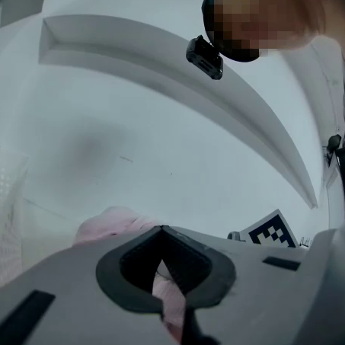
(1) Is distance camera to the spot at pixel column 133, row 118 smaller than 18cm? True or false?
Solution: false
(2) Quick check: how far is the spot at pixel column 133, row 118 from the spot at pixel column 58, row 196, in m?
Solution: 0.401m
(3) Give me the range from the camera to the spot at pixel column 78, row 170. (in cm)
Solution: 32.2cm
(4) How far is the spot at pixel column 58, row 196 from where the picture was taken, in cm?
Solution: 29.5cm
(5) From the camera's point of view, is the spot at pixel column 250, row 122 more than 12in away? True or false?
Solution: true
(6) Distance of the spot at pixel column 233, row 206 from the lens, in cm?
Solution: 58.7cm
